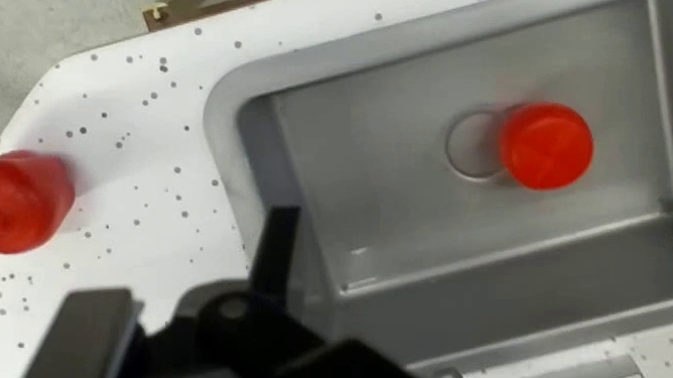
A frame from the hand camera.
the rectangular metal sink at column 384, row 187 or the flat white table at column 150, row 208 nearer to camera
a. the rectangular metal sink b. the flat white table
b
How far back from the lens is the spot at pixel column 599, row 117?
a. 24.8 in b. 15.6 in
b
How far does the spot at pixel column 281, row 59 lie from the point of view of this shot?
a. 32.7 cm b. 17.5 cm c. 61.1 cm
a
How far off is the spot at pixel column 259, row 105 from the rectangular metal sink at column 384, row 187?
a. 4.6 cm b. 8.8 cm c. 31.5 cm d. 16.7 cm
b
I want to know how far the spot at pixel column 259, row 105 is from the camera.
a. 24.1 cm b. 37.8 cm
b
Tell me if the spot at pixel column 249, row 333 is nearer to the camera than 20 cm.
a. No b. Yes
b
